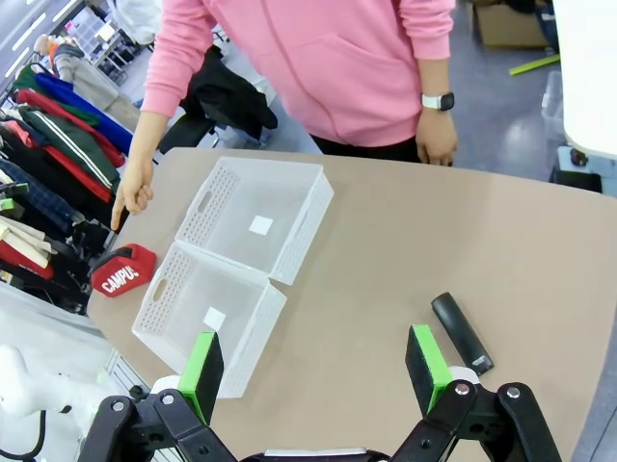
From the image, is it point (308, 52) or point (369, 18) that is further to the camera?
point (308, 52)

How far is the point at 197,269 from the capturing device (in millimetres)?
735

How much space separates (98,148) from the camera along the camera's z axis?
1.66 meters

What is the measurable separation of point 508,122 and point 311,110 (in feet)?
4.40

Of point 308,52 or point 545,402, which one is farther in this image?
point 308,52

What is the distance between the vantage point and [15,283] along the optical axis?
7.101 ft

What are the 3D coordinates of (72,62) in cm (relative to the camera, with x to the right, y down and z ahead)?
(-181.5, -135.0, 200.7)

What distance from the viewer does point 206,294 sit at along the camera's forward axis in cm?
69.1

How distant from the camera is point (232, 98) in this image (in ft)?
6.67

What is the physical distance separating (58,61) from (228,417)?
2.78 meters

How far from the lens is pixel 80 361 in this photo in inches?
67.54

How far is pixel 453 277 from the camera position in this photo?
0.47 m

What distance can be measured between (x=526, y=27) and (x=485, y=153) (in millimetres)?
890

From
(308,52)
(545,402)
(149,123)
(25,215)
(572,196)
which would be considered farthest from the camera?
(25,215)

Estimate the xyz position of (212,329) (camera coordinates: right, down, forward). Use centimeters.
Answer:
(-18.6, 17.8, 64.3)

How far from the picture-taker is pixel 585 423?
29.3cm

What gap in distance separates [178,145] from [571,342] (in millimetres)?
2249

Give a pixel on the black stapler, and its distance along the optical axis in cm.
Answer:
(462,332), 40.4 cm
